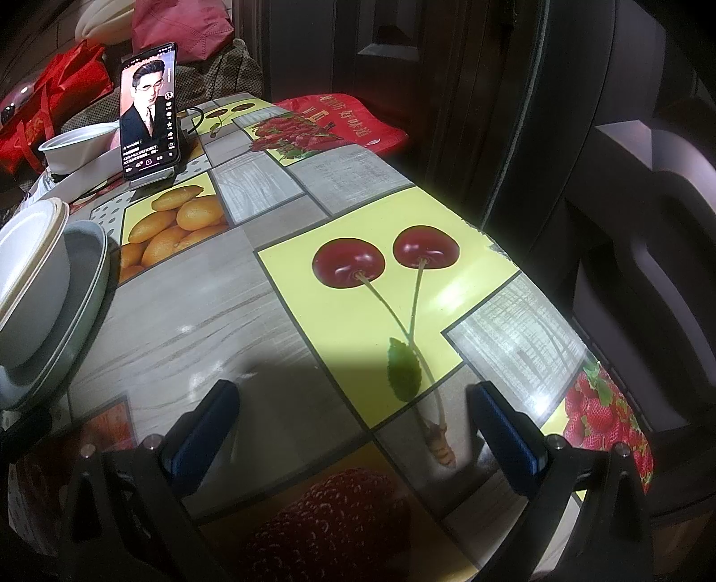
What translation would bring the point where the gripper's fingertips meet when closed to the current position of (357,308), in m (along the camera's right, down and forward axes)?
(0.000, -0.034, 0.008)

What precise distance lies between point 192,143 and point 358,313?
34.2 centimetres

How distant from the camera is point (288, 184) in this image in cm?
19.9

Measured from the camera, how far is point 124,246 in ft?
0.538

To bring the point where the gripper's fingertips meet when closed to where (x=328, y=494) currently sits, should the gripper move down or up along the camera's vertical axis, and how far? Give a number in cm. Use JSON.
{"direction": "down", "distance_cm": 3.7}

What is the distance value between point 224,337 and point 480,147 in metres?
0.305

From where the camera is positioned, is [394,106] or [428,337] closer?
[428,337]

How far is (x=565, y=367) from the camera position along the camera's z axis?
0.114 m

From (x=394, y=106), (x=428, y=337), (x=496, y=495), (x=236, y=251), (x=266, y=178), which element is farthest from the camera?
(x=394, y=106)

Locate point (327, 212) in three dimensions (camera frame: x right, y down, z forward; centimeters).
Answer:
(-1.9, -6.2, 18.0)

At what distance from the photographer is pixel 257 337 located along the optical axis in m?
0.128

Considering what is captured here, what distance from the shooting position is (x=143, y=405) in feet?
0.333

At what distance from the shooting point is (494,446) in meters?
0.083

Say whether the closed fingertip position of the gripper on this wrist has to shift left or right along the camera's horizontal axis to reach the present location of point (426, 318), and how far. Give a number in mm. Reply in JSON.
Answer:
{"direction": "right", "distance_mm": 34}

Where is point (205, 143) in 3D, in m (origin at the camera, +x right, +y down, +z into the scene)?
(-0.192, -0.205, 0.273)

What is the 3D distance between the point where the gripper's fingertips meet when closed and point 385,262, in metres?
0.067

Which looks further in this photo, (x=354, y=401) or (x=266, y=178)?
(x=266, y=178)

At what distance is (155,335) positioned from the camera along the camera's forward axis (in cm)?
12.4

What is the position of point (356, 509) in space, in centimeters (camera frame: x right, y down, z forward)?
(0.0, 7.8, 8.4)

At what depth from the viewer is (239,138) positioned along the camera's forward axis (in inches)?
10.54

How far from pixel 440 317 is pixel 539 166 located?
0.287m

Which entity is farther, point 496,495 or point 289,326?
point 289,326

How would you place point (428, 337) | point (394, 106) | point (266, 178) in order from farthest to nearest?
point (394, 106), point (266, 178), point (428, 337)

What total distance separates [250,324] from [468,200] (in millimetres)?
292

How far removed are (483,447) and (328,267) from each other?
0.395ft

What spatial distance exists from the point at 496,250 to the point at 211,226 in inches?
7.72

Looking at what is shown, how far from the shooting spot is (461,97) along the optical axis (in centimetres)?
22.8
